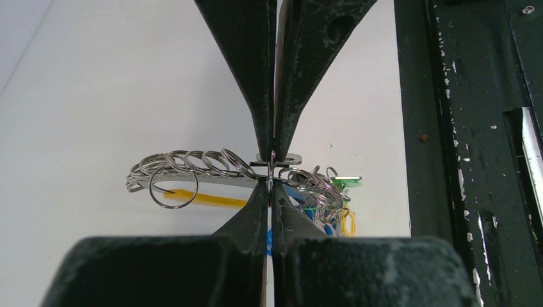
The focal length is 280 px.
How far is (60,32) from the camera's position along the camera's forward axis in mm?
545

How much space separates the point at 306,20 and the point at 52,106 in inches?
21.25

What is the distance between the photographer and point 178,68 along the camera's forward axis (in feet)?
1.31

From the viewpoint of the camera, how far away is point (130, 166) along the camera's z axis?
35.3 centimetres

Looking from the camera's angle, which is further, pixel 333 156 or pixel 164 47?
pixel 164 47

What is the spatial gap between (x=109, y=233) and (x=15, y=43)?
0.51m

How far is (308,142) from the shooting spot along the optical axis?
0.951ft

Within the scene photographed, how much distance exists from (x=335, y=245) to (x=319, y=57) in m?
0.07

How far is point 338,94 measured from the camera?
11.86 inches

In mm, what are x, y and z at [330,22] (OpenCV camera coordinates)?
(15, -36, 74)

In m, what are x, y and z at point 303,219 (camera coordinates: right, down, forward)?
(0.010, 0.021, 0.092)

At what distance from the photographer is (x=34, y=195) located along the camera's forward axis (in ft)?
1.26

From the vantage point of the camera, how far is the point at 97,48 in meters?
0.48

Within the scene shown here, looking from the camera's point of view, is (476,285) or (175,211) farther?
(175,211)

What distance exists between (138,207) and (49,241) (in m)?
0.13

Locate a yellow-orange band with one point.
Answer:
[211, 199]

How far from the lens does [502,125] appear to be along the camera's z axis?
238 mm

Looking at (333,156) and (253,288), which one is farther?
(333,156)
